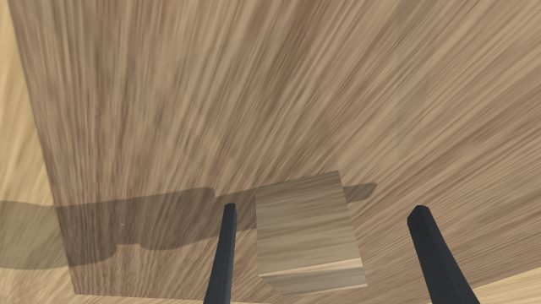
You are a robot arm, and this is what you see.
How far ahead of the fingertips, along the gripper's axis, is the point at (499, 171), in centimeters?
About 1.7 centimeters along the axis.
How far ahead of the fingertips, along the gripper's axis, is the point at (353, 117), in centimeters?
About 1.2 centimeters along the axis.
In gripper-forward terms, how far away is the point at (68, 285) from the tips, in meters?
About 0.007 meters, forward only.
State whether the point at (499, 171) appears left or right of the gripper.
Hmm, right.
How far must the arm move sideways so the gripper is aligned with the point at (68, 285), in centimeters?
Around 17.9 centimeters left.
